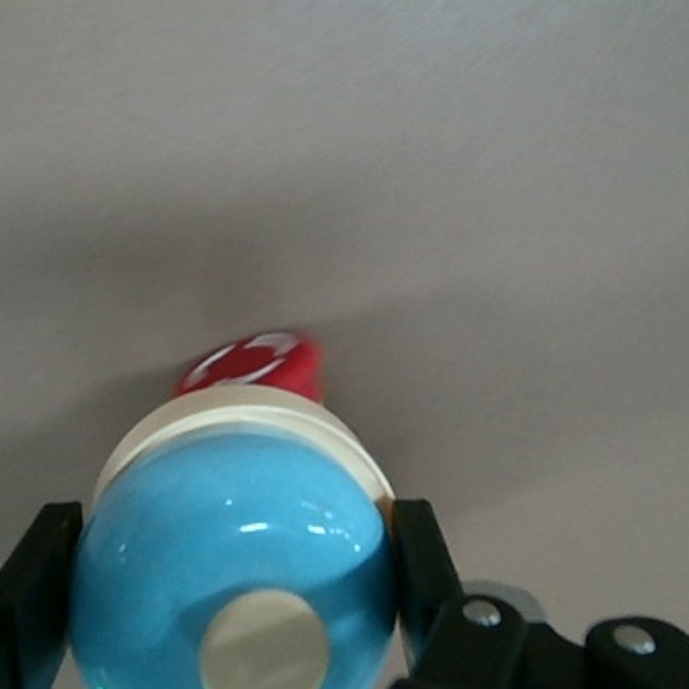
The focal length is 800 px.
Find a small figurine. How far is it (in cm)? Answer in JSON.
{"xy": [253, 361], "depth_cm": 20.9}
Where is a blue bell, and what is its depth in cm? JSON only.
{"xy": [234, 579], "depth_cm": 12.8}
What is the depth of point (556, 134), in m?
0.211
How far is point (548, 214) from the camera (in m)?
0.214
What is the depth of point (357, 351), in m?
0.219
